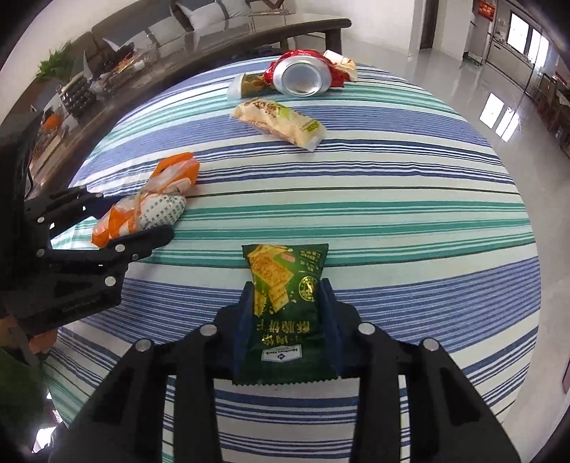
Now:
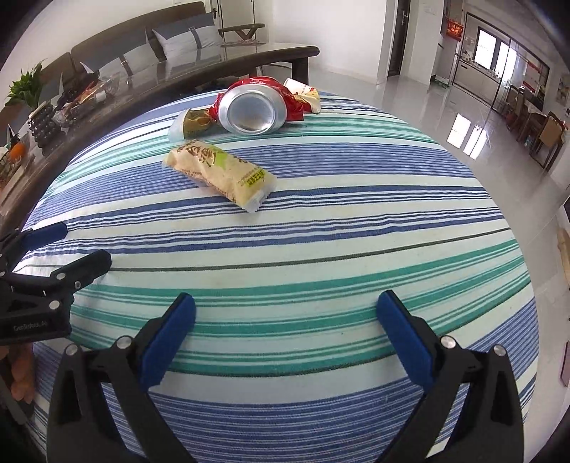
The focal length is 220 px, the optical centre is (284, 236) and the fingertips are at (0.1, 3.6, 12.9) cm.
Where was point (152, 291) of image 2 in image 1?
[227, 209]
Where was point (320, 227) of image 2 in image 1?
[361, 166]
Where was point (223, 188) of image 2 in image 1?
[286, 133]
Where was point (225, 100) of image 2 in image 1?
[279, 67]
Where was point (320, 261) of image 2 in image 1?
[362, 188]
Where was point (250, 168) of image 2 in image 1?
[308, 119]
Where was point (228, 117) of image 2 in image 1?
[282, 81]
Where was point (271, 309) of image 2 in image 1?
[326, 218]
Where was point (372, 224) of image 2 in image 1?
[400, 167]
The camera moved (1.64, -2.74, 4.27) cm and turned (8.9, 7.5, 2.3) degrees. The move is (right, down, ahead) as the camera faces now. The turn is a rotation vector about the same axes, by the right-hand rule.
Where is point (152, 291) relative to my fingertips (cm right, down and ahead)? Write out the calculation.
Match in image 1: (227, 209)
Lens distortion: too large to triangulate
Depth ≈ 11.4 cm
Right of the camera ≈ -8.1 cm
Down from the camera ≈ 3.4 cm
From the fingertips = (right, down, depth) − fingertips = (-8.1, 3.4, 11.4) − (0.1, 3.6, 12.9) = (-8.2, -0.2, -1.5) cm
Would closing now pinch that exact spot? no
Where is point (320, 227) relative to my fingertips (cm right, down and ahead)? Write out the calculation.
Match in image 1: (361, 166)
Lens distortion: too large to triangulate
Depth ≈ 14.0 cm
Right of the camera = (x − centre x) × depth / focal length = (320 − 284) × 14.0 / 220 = 2.3 cm
Down from the camera = (y − centre y) × depth / focal length = (227 − 236) × 14.0 / 220 = -0.6 cm
From the fingertips = (right, down, depth) − fingertips = (2.3, -0.6, 14.0) − (0.1, 3.6, 12.9) = (2.2, -4.2, 1.1) cm
Would closing now pinch that exact spot? no
